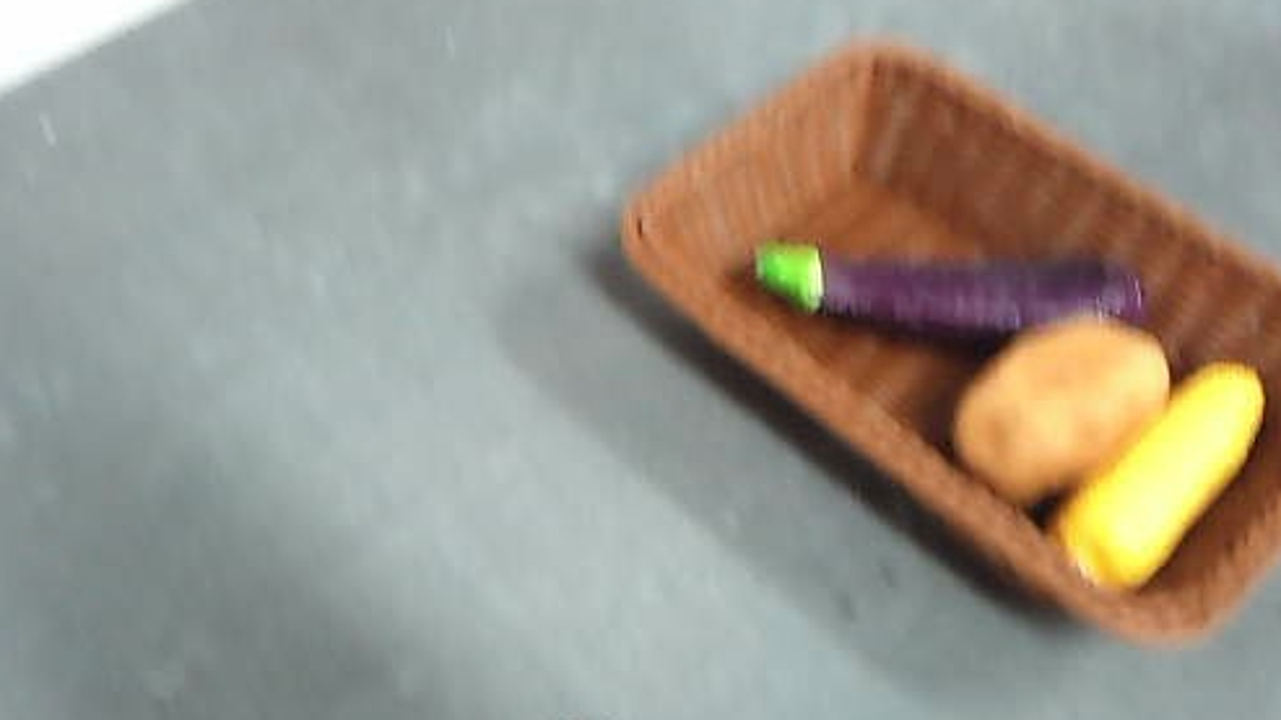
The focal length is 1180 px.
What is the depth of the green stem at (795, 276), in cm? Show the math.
Actual size ≈ 3.1 cm
Edge pixels: (757, 276), (822, 276)
Apparent size = 822 − 757 = 65 px
Depth = focal length × actual size / apparent size = 1180 × 3.1 / 65 = 56.3 cm
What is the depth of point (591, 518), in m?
0.520
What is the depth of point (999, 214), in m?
0.589
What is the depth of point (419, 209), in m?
0.616
